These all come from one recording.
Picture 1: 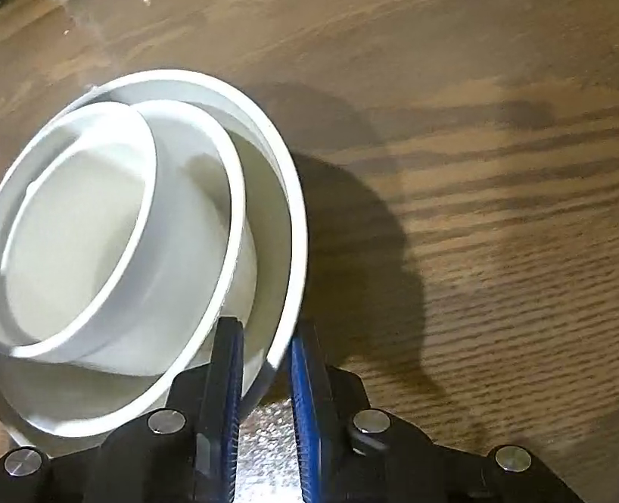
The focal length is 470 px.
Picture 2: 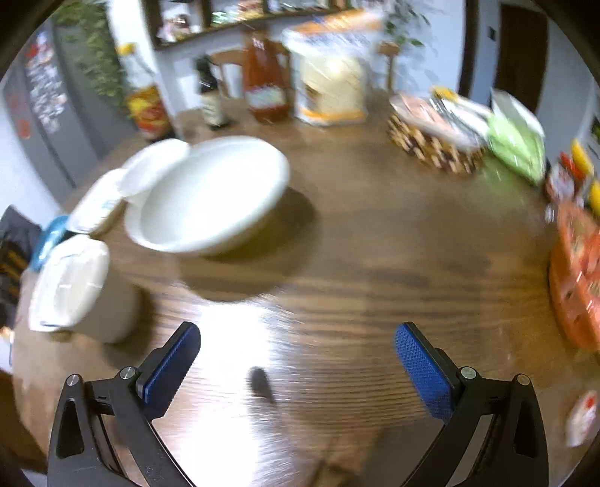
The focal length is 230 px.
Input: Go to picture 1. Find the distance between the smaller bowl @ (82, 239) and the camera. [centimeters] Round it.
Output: Approximately 16 centimeters
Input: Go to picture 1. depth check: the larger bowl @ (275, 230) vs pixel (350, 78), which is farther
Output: Pixel (350, 78)
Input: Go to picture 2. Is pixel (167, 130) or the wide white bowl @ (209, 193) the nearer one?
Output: The wide white bowl @ (209, 193)
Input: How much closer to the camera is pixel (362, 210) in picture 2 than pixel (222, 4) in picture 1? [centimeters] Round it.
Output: 3 centimeters
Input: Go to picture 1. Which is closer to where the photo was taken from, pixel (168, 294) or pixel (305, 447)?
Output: Pixel (305, 447)
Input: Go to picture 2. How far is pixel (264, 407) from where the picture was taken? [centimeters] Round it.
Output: Approximately 12 centimeters
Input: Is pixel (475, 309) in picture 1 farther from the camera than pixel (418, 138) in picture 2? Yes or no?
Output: No
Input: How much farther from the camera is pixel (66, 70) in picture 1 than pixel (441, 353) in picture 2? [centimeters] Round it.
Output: 19 centimeters
